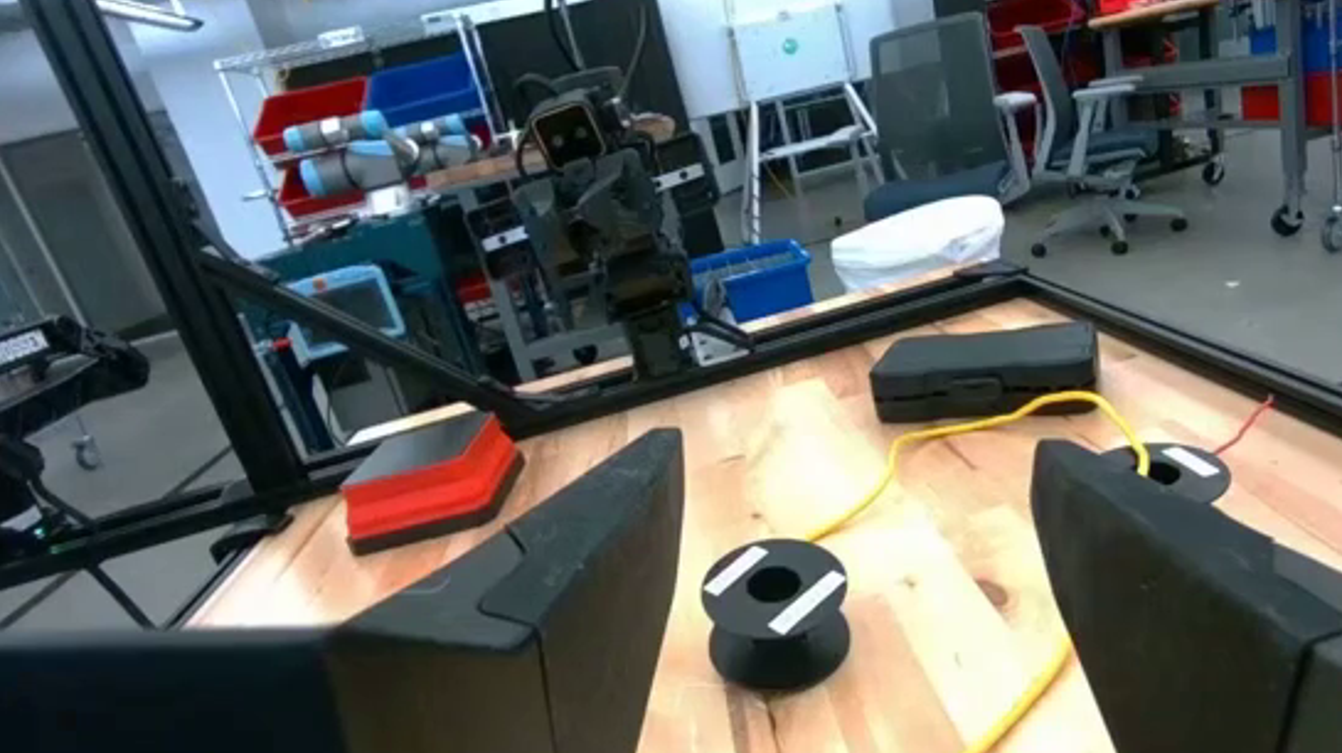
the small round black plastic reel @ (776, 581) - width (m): 0.06
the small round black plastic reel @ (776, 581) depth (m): 0.38
